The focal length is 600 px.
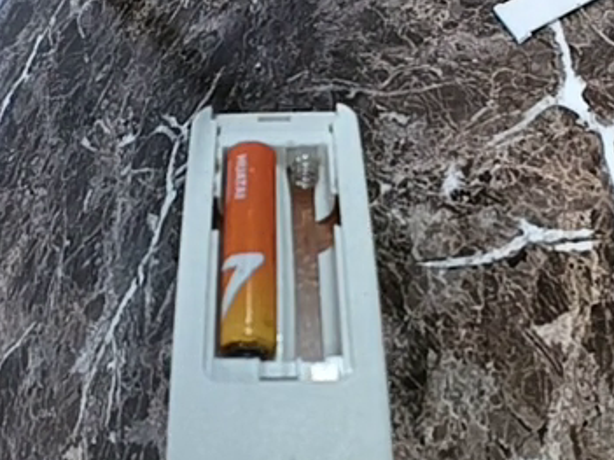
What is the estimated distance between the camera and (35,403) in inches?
12.50

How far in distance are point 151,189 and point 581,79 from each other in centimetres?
23.9

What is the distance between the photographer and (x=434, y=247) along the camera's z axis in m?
0.244

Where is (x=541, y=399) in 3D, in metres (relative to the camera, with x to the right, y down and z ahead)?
(0.085, 0.060, 0.199)

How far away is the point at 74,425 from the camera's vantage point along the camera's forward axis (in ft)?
0.972

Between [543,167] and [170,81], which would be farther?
[170,81]

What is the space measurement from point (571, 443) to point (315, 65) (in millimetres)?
228

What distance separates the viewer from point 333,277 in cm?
10.8

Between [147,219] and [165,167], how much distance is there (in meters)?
0.034

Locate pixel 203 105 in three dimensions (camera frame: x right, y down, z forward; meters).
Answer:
(-0.061, -0.075, 0.351)

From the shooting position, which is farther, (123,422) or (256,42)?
(256,42)

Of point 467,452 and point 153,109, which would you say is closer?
point 467,452

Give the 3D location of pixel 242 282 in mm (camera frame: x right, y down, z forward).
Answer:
(-11, 9, 103)

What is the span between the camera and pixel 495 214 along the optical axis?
0.237 metres

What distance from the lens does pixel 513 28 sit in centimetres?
26.6

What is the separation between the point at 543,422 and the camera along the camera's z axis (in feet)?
0.641

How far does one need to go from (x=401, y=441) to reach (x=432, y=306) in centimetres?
5.4

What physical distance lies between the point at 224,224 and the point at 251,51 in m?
0.263

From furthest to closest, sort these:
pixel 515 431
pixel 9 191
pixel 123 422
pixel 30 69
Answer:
pixel 30 69 → pixel 9 191 → pixel 123 422 → pixel 515 431

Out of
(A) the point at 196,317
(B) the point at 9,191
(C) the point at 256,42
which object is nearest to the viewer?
(A) the point at 196,317

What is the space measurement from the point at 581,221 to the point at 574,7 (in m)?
0.109

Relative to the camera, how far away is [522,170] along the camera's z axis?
239mm

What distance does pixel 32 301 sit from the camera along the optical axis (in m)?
0.355
